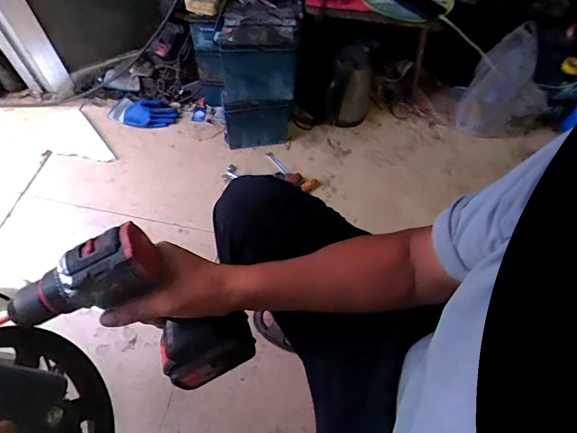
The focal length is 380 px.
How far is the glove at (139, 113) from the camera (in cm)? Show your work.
Endpoints: (108, 112), (180, 114)
Physical span ≈ 22.4 cm
Span in pixels = √((180 − 108)² + (114 − 112)²) = 72 px
Depth = focal length × physical span / span in pixels = 380 × 22.4 / 72 = 118.2 cm
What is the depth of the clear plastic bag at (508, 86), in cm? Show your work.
Endpoints: (530, 22), (459, 131)
Physical span ≈ 40.2 cm
Span in pixels = √((530 − 459)² + (131 − 22)²) = 130 px
Depth = focal length × physical span / span in pixels = 380 × 40.2 / 130 = 117.5 cm
